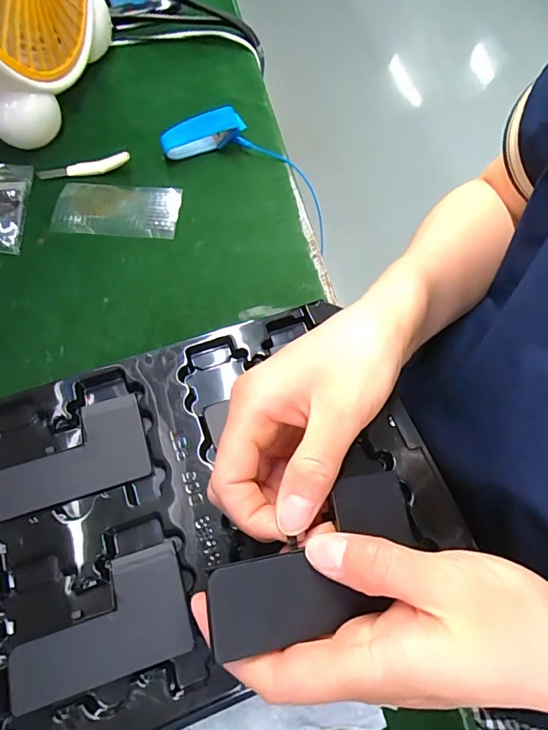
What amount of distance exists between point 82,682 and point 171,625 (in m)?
0.051

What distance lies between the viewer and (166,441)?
288 mm

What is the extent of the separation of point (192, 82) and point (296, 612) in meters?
0.520

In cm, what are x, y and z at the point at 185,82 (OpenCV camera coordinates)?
(-9.6, -30.7, 48.3)

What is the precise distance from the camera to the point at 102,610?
24.9 centimetres

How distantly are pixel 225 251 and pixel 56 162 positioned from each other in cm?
18.8

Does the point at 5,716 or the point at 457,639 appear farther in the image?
the point at 5,716

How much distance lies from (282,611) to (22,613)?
0.551ft

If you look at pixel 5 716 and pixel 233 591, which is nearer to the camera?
pixel 233 591

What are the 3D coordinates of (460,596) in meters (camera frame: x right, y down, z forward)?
(0.068, 0.084, 0.162)

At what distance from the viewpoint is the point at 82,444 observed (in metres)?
0.293

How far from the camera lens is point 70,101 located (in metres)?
0.439

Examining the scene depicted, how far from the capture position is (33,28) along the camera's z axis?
0.420m

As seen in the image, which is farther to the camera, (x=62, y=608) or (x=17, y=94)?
(x=17, y=94)

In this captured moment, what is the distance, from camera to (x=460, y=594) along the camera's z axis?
16.2 cm

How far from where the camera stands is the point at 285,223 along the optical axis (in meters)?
0.399

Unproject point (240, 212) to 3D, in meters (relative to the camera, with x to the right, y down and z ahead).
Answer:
(-0.031, -0.140, 0.407)

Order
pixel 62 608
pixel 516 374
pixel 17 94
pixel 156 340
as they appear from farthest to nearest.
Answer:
1. pixel 17 94
2. pixel 156 340
3. pixel 62 608
4. pixel 516 374

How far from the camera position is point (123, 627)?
0.246m

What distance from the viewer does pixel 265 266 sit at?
377 mm

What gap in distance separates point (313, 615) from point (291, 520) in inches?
1.45

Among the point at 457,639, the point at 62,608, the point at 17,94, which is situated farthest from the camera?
the point at 17,94

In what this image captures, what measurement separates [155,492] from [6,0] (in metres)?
0.436
